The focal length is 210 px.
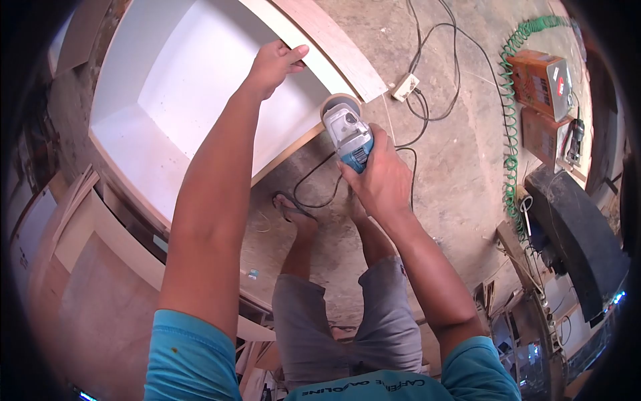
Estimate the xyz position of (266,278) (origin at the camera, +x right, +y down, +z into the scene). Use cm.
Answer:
(-38.1, 48.9, 127.9)

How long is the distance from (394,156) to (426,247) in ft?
0.469

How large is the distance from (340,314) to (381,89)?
1.768 metres

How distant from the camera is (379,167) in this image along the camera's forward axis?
0.925 ft

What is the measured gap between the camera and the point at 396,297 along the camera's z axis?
0.461m

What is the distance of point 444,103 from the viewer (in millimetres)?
576

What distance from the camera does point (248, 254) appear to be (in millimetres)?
1159

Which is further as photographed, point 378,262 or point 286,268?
point 286,268

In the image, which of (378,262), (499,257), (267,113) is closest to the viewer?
(378,262)

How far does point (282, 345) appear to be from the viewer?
0.480m

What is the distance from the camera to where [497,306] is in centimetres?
163.3

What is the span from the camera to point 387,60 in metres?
0.517

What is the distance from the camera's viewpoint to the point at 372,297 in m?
0.526

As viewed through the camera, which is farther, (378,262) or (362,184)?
(378,262)

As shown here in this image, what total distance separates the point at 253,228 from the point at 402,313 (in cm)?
83.5

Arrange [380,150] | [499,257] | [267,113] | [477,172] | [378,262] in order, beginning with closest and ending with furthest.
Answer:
[380,150], [378,262], [267,113], [477,172], [499,257]

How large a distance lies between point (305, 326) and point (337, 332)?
5.093 feet

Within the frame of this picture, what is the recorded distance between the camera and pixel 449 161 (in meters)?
0.724

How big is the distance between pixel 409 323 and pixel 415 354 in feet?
0.308

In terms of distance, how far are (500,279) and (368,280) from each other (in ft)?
5.725

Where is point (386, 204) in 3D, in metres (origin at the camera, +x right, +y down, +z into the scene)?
(0.092, -0.001, 0.288)

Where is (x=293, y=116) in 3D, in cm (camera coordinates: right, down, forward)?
(-10.1, -30.1, 64.7)
